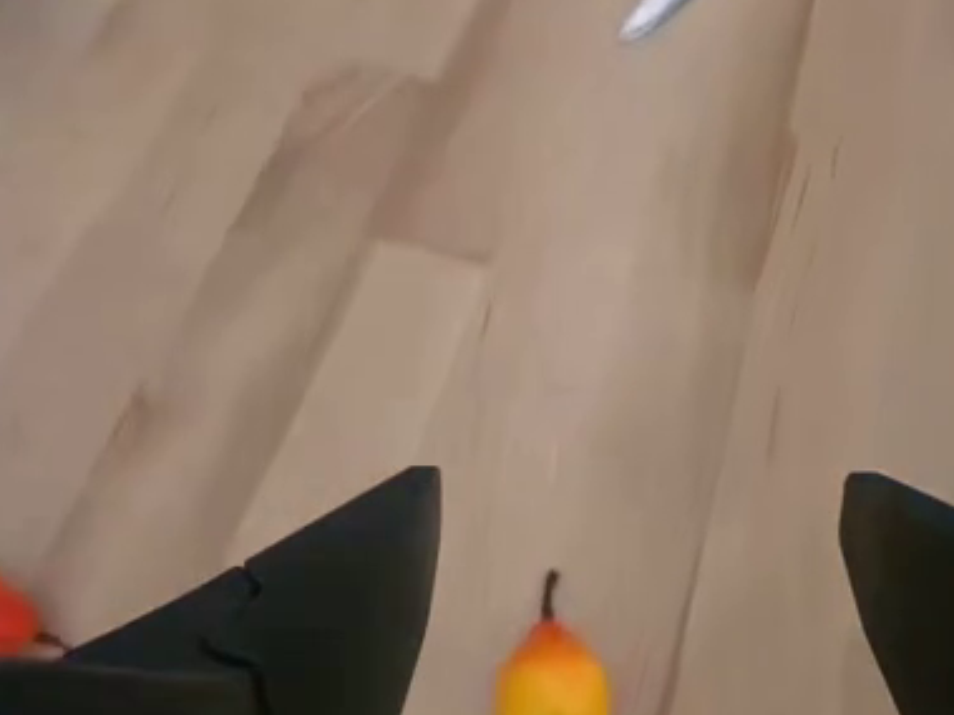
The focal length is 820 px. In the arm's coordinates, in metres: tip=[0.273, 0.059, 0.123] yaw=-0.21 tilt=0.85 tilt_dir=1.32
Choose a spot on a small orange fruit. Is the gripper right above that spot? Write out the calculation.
Small orange fruit: at (555, 681)
Spot straight below the gripper: (593, 642)
Error right in the picture ≈ -0.010 m
Error up in the picture ≈ -0.010 m
Picture right, in the arm's axes = (cos(yaw), sin(yaw)) = (cos(-0.21), sin(-0.21)) = (0.978, -0.208)
Picture up, in the arm's axes = (-sin(yaw), cos(yaw)) = (0.208, 0.978)
Move = error right · picture right + error up · picture up = -0.010 · (0.978, -0.208) + (-0.010) · (0.208, 0.978) = (-0.012, -0.008) m
Goal = tip + move = (0.273, 0.059) + (-0.012, -0.008) = (0.261, 0.051) m
Distance to move = √((-0.012)² + (-0.008)²) = 0.014 m
Lined up (within 0.02 m)? 0.014 < 0.02, so yes
